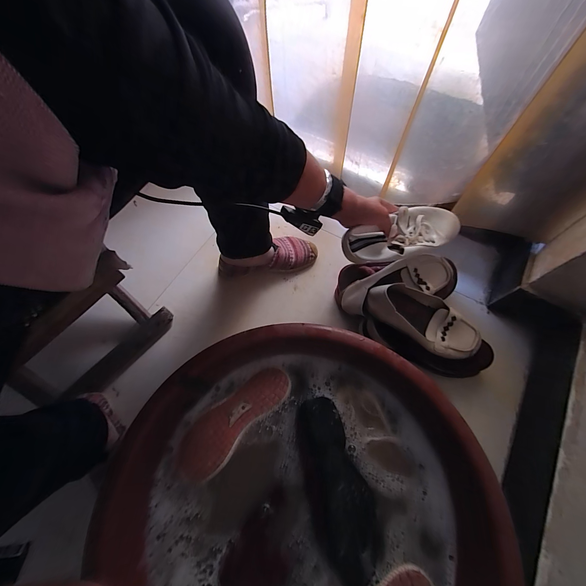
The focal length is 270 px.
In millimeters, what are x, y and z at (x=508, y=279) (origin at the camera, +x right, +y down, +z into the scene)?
(483, -29, 605)

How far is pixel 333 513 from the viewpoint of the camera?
401 mm

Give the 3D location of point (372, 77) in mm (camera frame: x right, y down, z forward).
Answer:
(216, -589, 739)

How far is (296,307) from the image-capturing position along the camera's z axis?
25.26 inches

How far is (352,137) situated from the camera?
88.7cm

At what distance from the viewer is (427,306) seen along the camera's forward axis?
52.4cm

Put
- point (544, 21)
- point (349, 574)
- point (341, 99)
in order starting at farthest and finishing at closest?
point (341, 99), point (349, 574), point (544, 21)

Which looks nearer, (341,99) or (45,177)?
(45,177)

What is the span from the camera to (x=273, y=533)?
0.40m

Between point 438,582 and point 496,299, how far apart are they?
50.7 centimetres

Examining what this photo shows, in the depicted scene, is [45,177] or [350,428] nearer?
[45,177]

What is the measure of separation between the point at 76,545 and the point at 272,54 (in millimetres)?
1007

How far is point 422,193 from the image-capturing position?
1.851ft

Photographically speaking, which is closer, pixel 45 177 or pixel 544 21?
pixel 45 177

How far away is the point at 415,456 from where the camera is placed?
43.4cm

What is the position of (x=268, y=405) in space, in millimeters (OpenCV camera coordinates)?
(-44, 197, 471)

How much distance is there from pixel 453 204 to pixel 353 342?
0.40 meters

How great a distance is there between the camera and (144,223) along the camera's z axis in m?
0.68

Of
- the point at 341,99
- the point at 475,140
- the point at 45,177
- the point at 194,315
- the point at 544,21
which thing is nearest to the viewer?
the point at 45,177

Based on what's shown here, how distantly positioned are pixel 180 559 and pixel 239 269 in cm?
49.7

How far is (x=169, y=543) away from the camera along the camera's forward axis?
0.41m

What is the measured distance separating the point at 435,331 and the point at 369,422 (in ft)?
0.69

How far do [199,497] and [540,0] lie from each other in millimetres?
782
